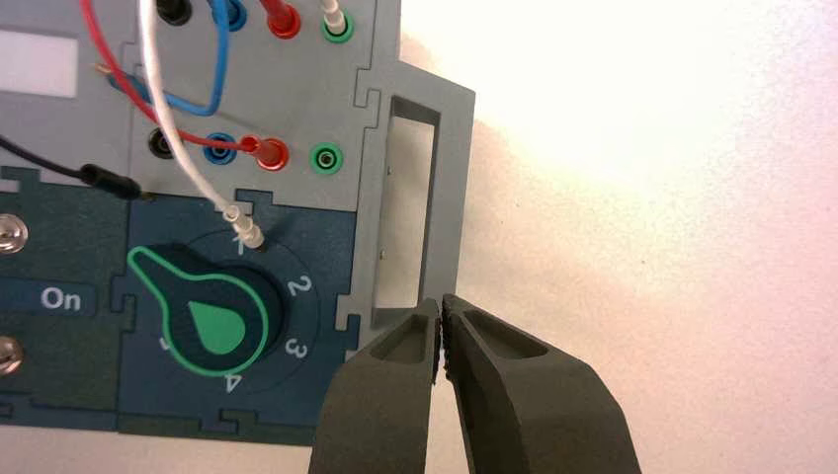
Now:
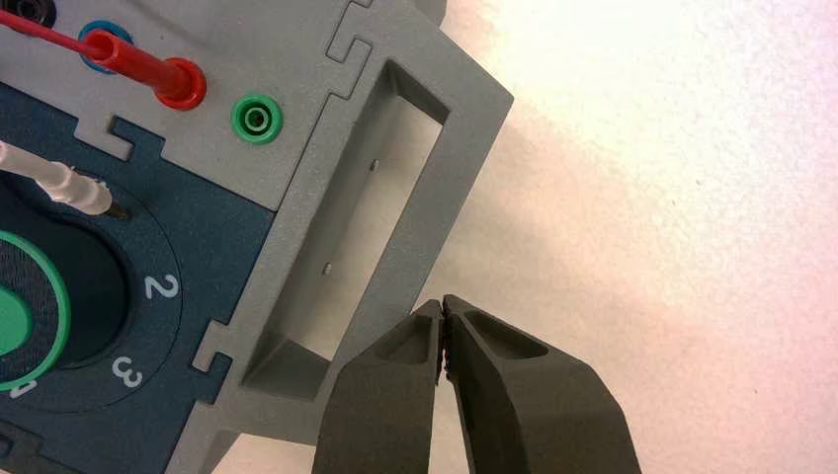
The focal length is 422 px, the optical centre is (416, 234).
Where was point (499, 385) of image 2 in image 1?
on the gripper
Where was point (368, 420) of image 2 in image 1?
on the gripper
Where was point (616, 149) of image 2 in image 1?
hidden
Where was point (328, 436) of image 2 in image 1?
on the gripper
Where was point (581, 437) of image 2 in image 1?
on the gripper
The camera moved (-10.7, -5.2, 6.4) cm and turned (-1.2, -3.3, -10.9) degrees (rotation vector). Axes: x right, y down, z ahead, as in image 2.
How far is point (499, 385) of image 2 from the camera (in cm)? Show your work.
Same point in image 1: it moves with the camera, so can't triangulate
Depth by eye ≈ 7.9 cm
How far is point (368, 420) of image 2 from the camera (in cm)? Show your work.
Same point in image 1: it moves with the camera, so can't triangulate
Depth by eye ≈ 7.0 cm
